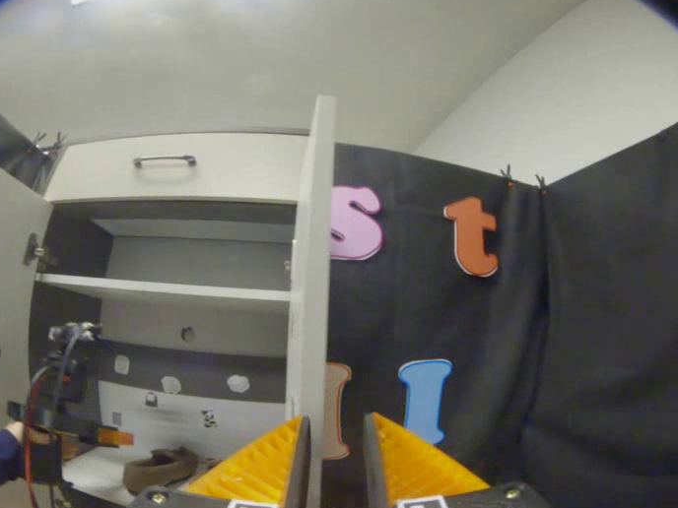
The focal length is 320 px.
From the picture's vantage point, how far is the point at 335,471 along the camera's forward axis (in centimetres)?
59.8

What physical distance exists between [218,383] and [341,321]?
33.0 centimetres

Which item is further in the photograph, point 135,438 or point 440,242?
point 440,242

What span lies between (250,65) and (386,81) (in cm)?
83.0

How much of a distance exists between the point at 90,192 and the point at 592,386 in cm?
125.3

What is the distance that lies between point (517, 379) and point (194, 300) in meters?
0.85

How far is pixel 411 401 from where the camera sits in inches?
27.34

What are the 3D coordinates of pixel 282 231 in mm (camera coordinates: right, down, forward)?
(-114, -52, 632)

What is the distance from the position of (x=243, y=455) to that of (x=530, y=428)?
3.272ft

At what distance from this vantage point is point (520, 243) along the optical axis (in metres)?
0.86

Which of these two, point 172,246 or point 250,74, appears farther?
point 250,74

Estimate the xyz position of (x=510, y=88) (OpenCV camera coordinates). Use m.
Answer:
(0.957, -1.091, 1.359)

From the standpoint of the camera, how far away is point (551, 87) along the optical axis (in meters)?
1.05

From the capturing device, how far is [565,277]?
0.78 m

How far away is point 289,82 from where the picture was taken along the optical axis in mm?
1667

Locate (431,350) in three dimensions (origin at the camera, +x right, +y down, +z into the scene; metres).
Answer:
(0.234, 0.272, 0.733)

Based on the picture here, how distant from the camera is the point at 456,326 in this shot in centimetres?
75.9

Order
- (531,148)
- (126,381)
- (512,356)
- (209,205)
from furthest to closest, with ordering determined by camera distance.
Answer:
(531,148) > (512,356) > (126,381) > (209,205)

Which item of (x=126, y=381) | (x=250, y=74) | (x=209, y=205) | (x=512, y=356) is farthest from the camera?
(x=250, y=74)

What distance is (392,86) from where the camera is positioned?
5.766 ft

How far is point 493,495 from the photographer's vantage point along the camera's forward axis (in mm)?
53

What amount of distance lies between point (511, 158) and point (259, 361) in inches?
56.05

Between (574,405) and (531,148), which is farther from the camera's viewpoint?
(531,148)
